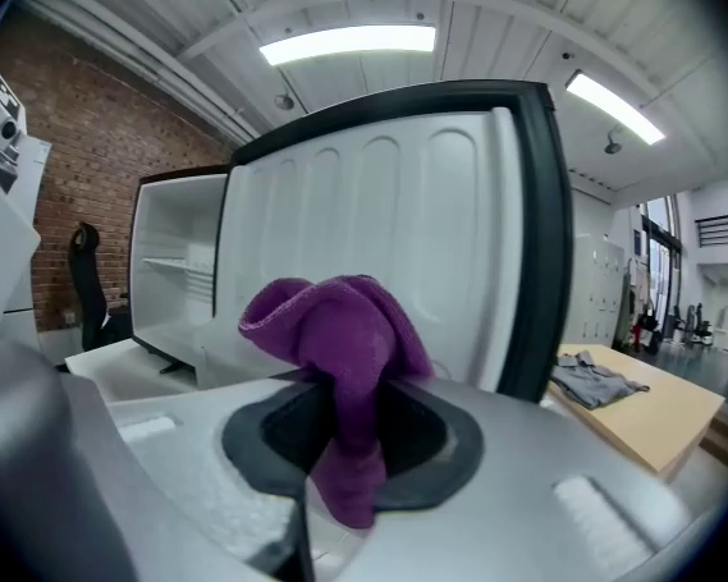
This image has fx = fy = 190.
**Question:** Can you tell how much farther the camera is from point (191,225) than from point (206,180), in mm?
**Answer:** Approximately 188 mm.

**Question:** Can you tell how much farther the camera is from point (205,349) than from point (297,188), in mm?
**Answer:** Approximately 34 mm.

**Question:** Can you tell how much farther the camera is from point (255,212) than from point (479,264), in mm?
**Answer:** Approximately 98 mm.

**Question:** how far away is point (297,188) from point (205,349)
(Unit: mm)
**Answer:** Approximately 244 mm.

